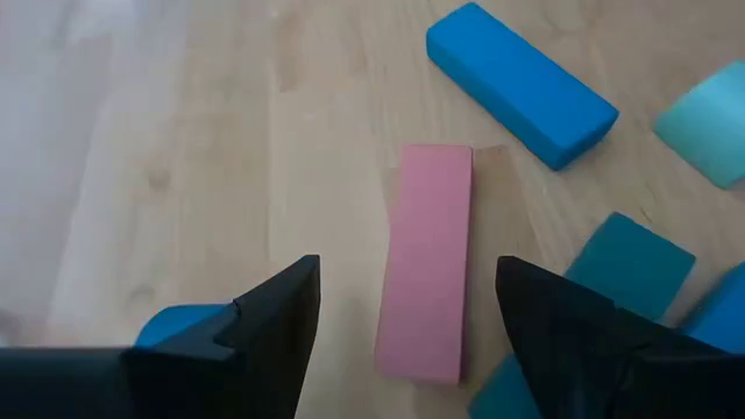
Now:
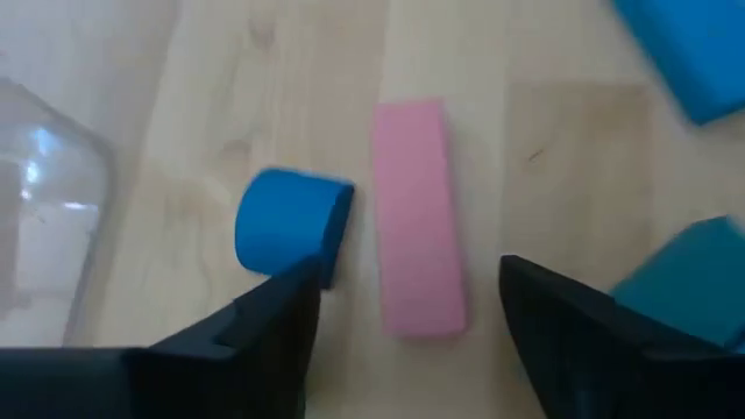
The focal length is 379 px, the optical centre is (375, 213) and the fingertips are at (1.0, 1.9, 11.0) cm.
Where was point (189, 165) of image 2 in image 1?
[95, 320]
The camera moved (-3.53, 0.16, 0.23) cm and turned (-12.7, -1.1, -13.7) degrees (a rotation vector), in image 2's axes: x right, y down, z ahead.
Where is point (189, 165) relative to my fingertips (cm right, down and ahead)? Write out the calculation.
In image 1: (95, 320)
Lens distortion: small
Without the rotation = (95, 320) rotated by (12.7, 1.1, 13.7) degrees = (104, 168)
Parallax in x = 104 − 189 = -85 px
Pixels from centre = 104 − 375 = -271 px
Depth = (focal length × move right − pixels from centre × move ahead) / parallax = (379 × (-3.53) − (-271) × 0.23) / (-85) = (-1337.87 − (-62.33)) / (-85) = -1275.54 / (-85) = 15.0 cm
Right of the camera = (x − centre x) × depth / focal length = (189 − 375) × 15.0 / 379 = -7.4 cm
Down from the camera = (y − centre y) × depth / focal length = (165 − 213) × 15.0 / 379 = -1.9 cm
From the fingertips = (right, down, depth) − fingertips = (-7.4, -1.9, 15.0) − (1.0, 1.9, 11.0) = (-8.4, -3.8, 4.0) cm
Between the fingers? no
